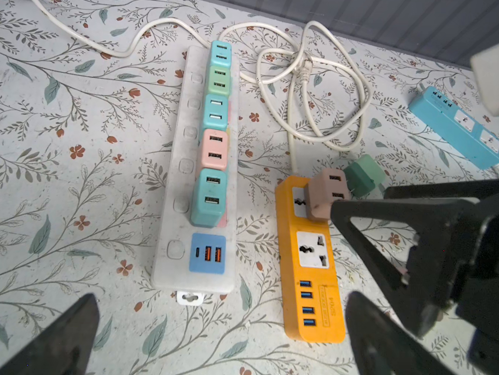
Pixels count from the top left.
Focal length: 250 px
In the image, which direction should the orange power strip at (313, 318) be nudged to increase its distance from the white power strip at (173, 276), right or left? Right.
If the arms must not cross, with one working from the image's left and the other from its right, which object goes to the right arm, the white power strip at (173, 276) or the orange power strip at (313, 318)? The orange power strip.
